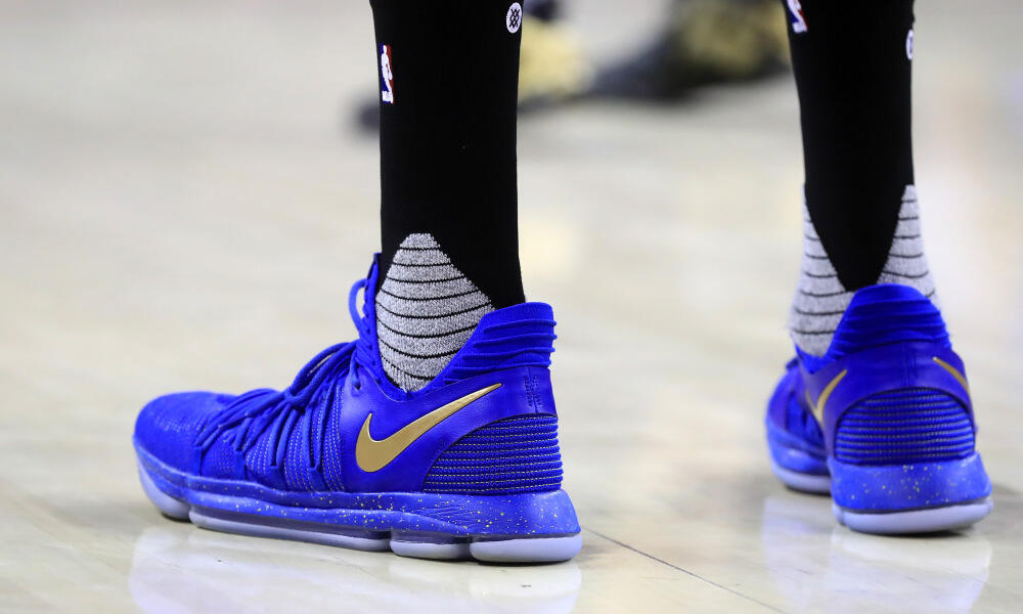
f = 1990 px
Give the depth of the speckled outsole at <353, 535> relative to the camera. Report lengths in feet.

5.0 ft

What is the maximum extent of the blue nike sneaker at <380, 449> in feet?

1.0 ft

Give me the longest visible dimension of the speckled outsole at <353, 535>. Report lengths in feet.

1.1 ft

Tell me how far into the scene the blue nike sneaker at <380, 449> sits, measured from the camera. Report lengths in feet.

4.9 ft

